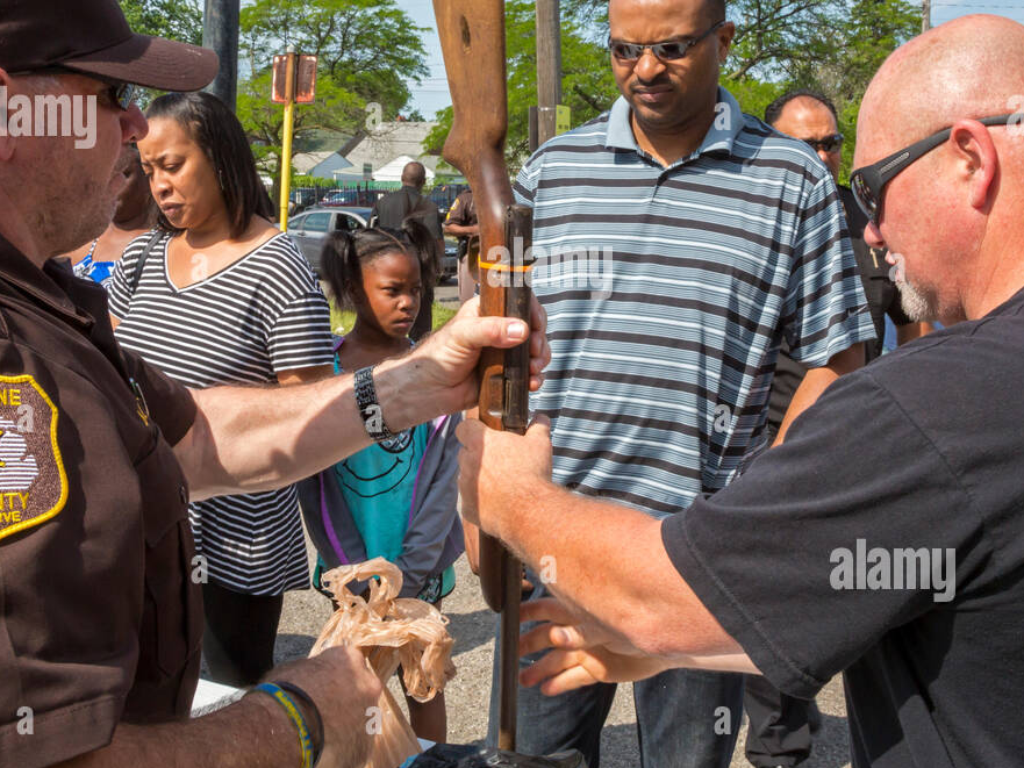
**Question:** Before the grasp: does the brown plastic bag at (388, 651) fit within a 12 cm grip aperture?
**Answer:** No

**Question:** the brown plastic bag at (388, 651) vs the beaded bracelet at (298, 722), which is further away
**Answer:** The brown plastic bag, by depth.

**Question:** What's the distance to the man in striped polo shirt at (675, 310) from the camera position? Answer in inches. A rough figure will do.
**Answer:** The man in striped polo shirt at (675, 310) sits about 66 in away.

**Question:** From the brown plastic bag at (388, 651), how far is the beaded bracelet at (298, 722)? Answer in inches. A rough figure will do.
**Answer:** Close to 6 in.

